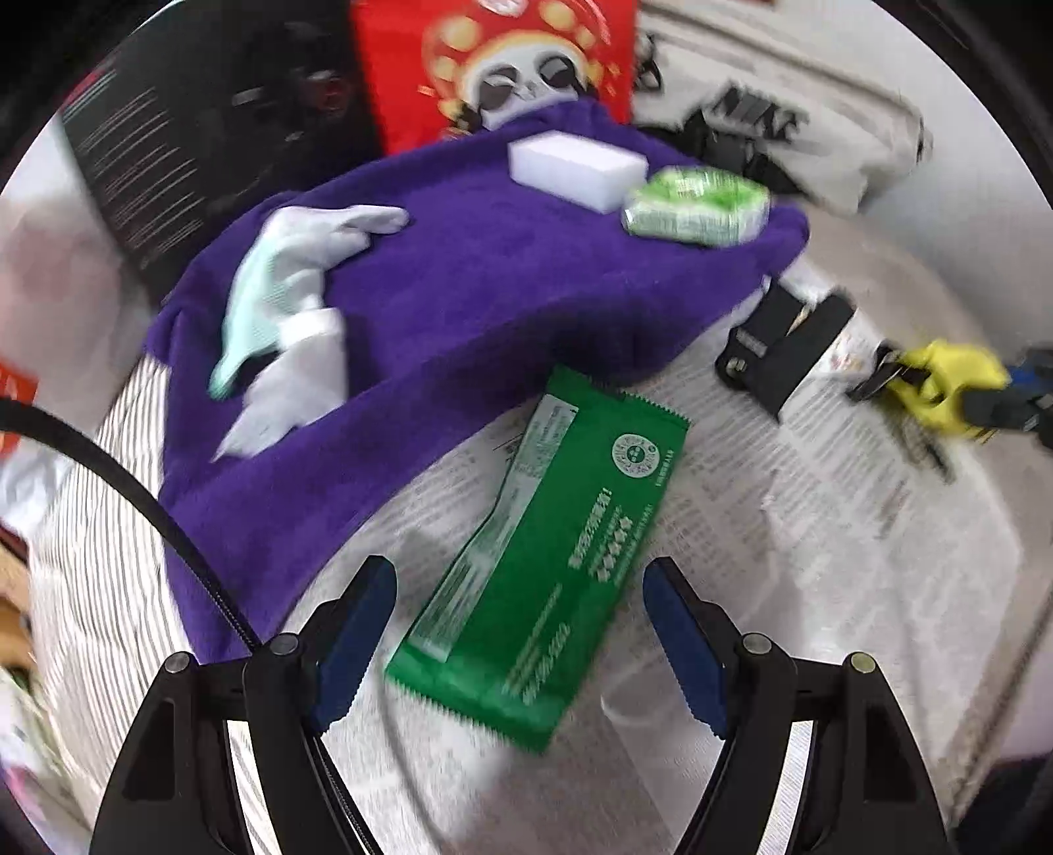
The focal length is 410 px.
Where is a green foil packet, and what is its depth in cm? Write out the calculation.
Pixel: (547, 560)
Opposite edges: (485, 520), (621, 596)
Apparent size = √((621 - 485)² + (596 - 520)²) = 156 px
Actual size ≈ 5.0 cm
Depth = focal length × actual size / apparent size = 410 × 5.0 / 156 = 13.1 cm
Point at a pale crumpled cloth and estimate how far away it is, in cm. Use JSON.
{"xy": [290, 310], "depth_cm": 15.9}
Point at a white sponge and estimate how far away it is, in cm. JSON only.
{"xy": [576, 168], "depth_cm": 19.9}
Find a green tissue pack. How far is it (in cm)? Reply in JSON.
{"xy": [698, 204], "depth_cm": 16.4}
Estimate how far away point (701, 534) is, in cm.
12.9
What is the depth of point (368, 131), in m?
0.202
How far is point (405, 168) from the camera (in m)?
0.219
